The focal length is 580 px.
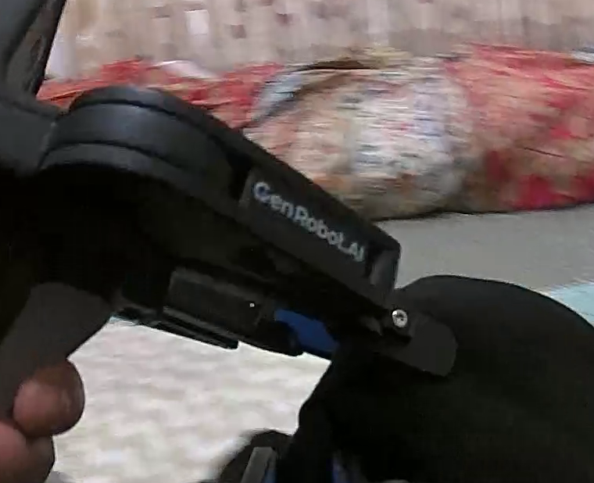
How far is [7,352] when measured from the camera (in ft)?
0.373

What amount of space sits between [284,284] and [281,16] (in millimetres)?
1424

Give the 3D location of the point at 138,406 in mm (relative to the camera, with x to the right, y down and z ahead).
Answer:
(-134, 136, 463)

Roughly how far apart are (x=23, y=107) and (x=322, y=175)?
711 mm

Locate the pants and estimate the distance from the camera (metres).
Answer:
(509, 384), 0.129 metres

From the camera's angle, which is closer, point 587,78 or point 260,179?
point 260,179

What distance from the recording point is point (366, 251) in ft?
0.392

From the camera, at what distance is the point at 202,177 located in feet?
0.319

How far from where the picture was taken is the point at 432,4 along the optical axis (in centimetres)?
128.8

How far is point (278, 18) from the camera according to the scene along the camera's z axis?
1419 mm

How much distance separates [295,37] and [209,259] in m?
1.410

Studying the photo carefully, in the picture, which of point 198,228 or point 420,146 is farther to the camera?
point 420,146

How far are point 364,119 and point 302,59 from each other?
65.8 cm

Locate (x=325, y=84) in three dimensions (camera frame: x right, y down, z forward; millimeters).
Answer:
(52, -296, 1066)

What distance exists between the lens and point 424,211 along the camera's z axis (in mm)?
785

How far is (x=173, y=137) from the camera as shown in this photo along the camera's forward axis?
0.308 ft

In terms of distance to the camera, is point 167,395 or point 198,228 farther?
point 167,395

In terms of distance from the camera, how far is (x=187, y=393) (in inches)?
19.14
